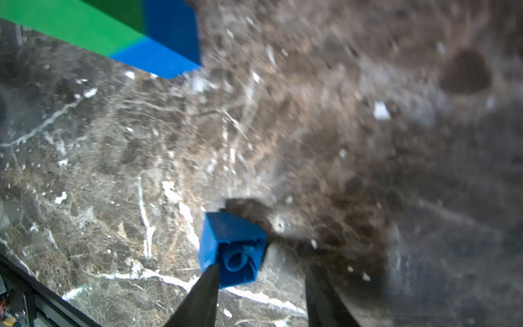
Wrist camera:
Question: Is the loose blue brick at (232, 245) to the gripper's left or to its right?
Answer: left

